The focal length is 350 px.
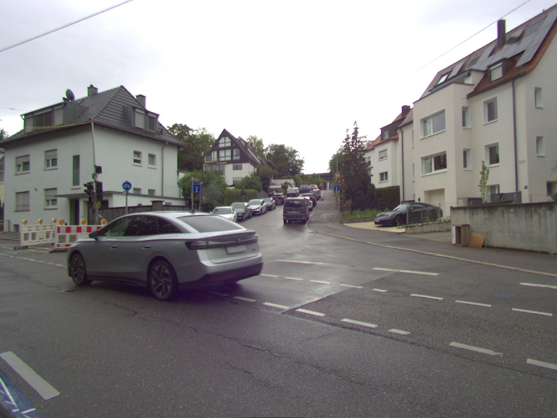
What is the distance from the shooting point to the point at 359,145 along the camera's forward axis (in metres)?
32.3

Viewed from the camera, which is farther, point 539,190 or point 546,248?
point 539,190

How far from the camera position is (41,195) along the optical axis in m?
27.1

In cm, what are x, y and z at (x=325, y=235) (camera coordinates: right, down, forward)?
(262, 145, 1929)

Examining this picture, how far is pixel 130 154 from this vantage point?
26853 mm

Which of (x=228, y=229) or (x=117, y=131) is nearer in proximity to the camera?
(x=228, y=229)

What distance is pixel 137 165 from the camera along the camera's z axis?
90.0 feet

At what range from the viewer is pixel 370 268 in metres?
8.84

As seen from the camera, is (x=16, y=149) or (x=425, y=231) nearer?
(x=425, y=231)

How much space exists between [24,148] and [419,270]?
32341 mm

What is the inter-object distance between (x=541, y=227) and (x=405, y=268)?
539 centimetres

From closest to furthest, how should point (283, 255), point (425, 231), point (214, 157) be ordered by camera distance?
point (283, 255)
point (425, 231)
point (214, 157)

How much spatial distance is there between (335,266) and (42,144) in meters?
27.9

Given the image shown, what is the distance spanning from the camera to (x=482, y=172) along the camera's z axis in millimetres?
21756

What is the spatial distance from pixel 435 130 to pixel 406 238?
54.5ft

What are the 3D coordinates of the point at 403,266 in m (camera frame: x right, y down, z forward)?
(3.12, 1.41, 8.72)

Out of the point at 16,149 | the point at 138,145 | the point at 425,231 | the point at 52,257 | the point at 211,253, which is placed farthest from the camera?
the point at 16,149

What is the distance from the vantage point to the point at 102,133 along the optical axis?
2480cm

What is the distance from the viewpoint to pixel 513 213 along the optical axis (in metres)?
11.6

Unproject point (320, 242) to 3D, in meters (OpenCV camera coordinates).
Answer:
(1.88, 1.48, 15.52)

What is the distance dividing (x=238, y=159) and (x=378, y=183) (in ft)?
104

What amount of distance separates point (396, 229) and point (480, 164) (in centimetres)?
986

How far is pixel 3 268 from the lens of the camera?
1008cm
